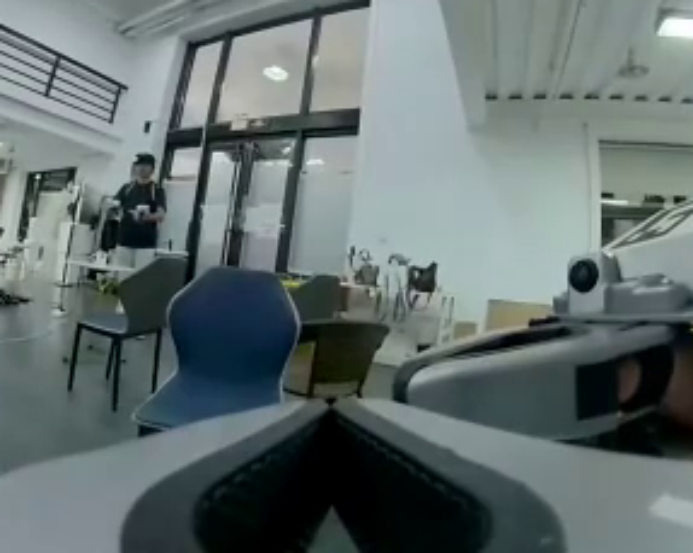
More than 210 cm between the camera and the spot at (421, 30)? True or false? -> true
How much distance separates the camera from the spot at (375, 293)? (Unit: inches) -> 114.9 in
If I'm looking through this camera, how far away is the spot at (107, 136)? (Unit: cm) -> 502.5 cm
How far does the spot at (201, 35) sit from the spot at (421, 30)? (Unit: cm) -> 375.5 cm
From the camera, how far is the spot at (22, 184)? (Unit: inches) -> 219.6 in
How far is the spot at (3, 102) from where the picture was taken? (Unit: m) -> 3.395 m
